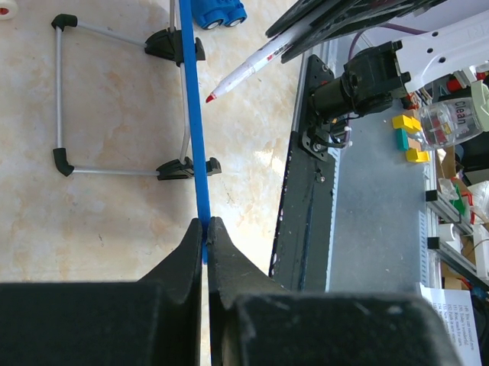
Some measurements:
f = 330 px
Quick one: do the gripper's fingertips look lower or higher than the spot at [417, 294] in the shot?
Higher.

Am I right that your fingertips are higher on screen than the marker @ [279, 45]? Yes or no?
No.

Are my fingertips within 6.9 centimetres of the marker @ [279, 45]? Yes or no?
No.

